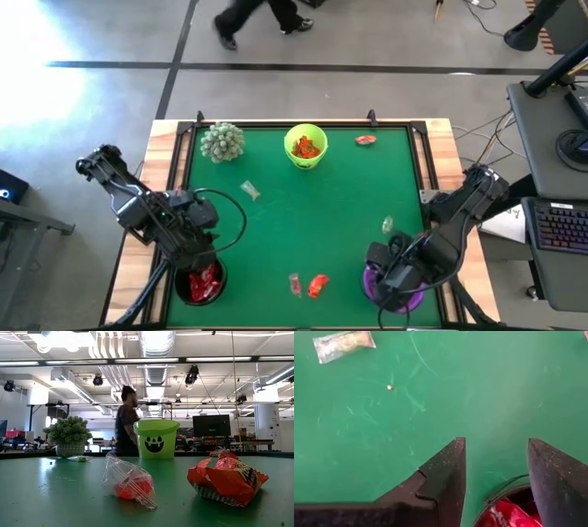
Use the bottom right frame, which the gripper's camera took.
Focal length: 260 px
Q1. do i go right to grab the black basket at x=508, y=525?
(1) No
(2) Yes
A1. (2) Yes

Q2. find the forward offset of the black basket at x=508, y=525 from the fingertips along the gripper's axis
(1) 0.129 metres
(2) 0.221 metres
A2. (1) 0.129 metres

